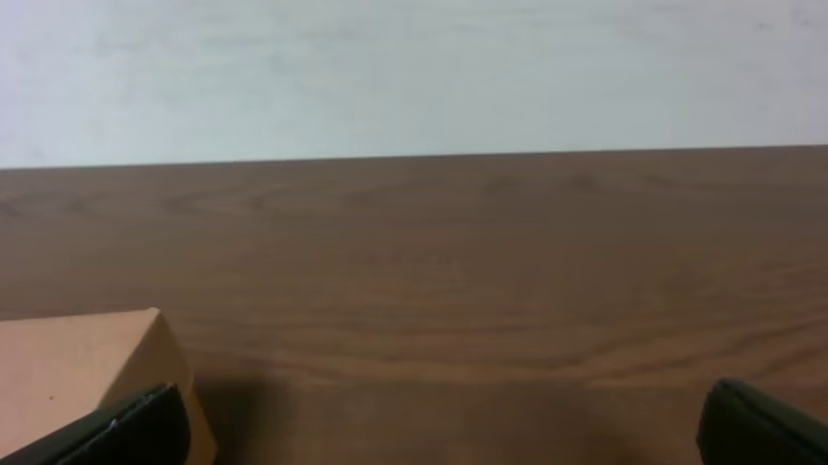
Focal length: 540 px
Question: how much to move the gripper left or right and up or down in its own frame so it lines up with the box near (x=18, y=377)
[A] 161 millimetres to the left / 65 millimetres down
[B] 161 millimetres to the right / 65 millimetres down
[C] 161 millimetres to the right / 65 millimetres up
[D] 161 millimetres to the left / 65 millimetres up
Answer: A

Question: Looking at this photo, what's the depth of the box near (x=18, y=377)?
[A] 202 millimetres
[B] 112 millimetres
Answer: A

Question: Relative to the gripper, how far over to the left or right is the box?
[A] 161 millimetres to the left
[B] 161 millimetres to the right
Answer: A

